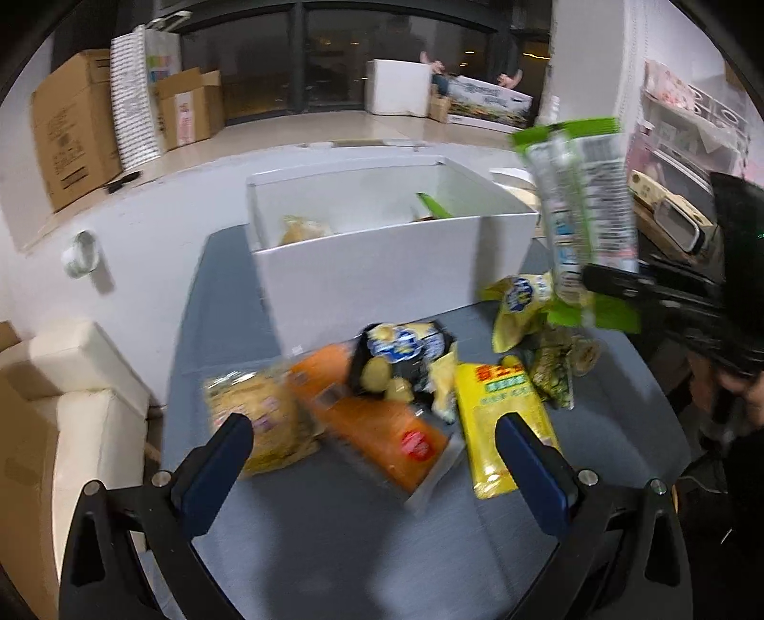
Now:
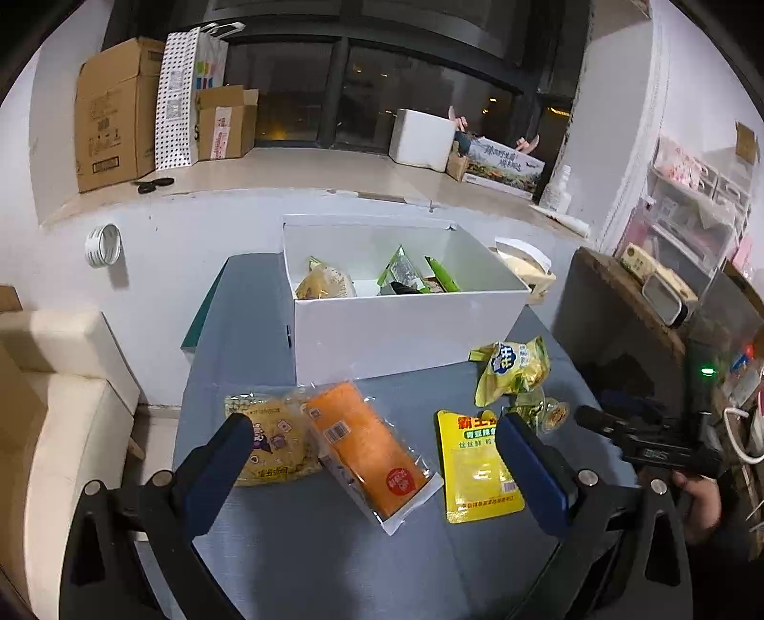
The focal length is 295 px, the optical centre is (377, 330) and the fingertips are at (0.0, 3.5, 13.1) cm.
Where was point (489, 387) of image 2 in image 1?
[507, 328]
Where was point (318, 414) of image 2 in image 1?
[304, 383]
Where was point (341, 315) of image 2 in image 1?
[316, 260]
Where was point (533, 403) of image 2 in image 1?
[560, 342]
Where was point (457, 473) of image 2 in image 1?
[482, 435]
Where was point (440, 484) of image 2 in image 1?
[462, 447]
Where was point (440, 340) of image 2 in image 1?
[443, 279]
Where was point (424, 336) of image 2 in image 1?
[422, 275]
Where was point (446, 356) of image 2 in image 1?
[453, 300]
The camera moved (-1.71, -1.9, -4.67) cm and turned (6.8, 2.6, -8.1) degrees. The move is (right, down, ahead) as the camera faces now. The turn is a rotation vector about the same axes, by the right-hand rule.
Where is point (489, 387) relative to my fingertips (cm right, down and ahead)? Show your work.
In image 1: (507, 328)
Lens distortion: small
Corrected for the turn = (507, 328) rotated by (-6.8, -2.6, 8.1) degrees = (489, 380)
Parallax in y = 380 - 387 = -7 px, too small to triangulate
Depth by eye: about 33.0 cm
Right of the camera: about 13.4 cm
Down from the camera: about 6.8 cm
From the fingertips = (right, down, depth) - fingertips = (13.4, 6.8, 33.0) - (0.0, 3.5, 13.1) = (13.4, 3.3, 19.9) cm
Between the fingers? no
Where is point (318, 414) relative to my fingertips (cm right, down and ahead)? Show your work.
In image 1: (304, 383)
Lens distortion: small
Corrected for the turn = (304, 383) rotated by (-6.8, -2.6, 8.1) degrees = (278, 409)
Parallax in x = 278 - 318 = -40 px
Pixels from centre = 278 - 377 = -99 px
Depth = (focal length * move right - pixels from centre * move ahead) / parallax = (295 * (-1.71) - (-99) * (-4.67)) / (-40) = (-504.45 - 462.33) / (-40) = -966.78 / (-40) = 24.2 cm
Right of the camera: about -5.0 cm
Down from the camera: about 7.2 cm
From the fingertips = (right, down, depth) - fingertips = (-5.0, 7.2, 24.2) - (0.0, 3.5, 13.1) = (-5.0, 3.7, 11.1) cm
Between the fingers? no
